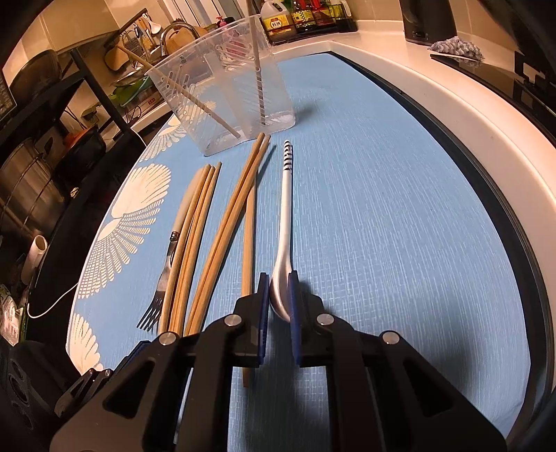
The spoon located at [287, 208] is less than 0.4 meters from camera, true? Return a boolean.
True
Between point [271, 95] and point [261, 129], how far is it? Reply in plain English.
As the crow flies, point [261, 129] to point [271, 95] is 0.049 meters.
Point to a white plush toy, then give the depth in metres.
I don't see the white plush toy anywhere in the frame.
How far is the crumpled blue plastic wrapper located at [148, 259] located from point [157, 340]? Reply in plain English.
I'd need a view that shows the crumpled blue plastic wrapper, and this one doesn't.
